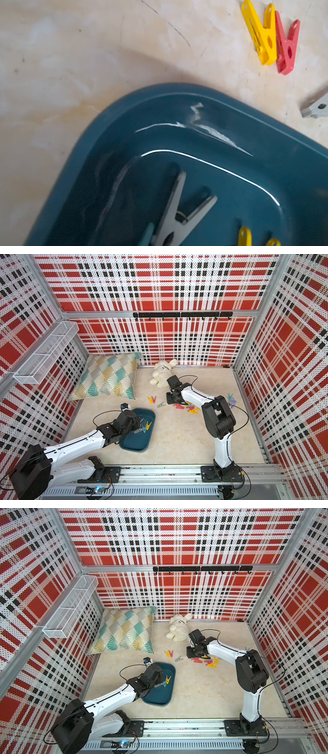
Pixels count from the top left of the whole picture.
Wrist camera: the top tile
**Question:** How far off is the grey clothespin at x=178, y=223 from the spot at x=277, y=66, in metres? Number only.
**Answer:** 0.158

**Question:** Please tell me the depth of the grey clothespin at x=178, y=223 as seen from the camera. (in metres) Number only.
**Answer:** 0.140

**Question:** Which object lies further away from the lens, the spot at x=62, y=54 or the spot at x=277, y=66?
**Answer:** spot at x=277, y=66

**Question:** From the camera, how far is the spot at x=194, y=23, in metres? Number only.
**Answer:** 0.199

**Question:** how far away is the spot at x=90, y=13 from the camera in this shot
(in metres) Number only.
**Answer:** 0.182

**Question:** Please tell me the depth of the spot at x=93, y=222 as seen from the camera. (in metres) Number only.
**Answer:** 0.139

